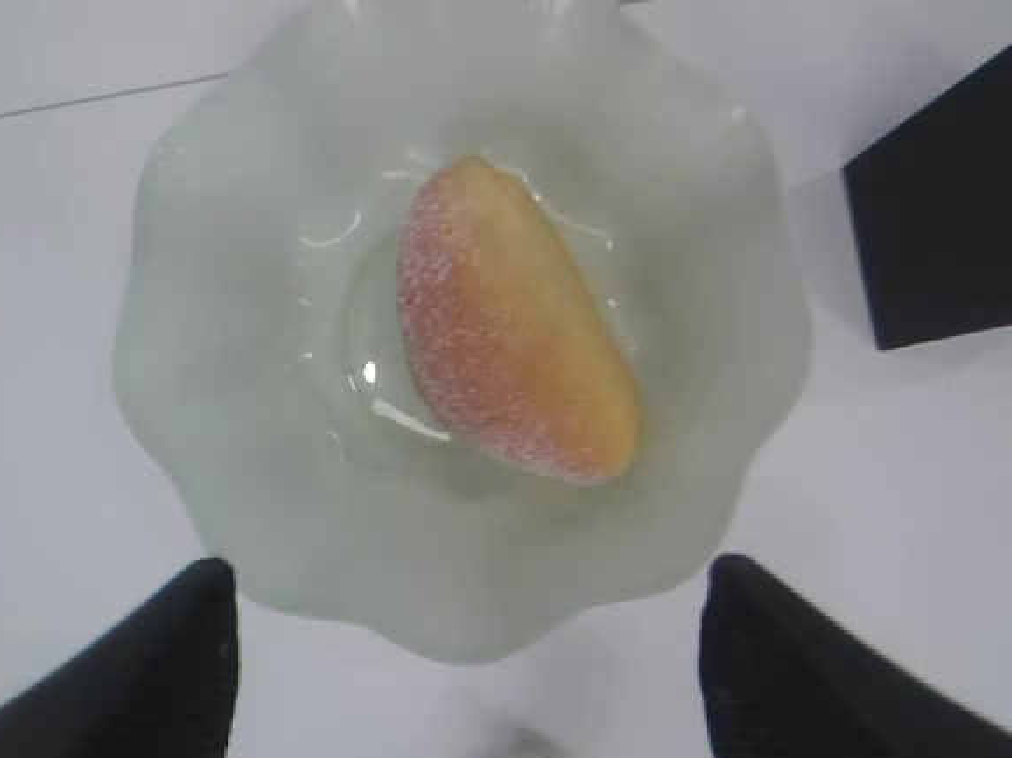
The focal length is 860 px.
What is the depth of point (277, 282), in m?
0.320
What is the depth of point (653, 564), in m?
0.278
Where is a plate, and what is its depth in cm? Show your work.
Location: (242, 491)
Edges: (118, 331), (809, 331)
Size in the image = 809 - 118 = 691 px
Real size ≈ 22.3 cm
Distance = focal length × real size / size in the image = 860 × 22.3 / 691 = 27.8 cm
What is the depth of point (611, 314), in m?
0.324
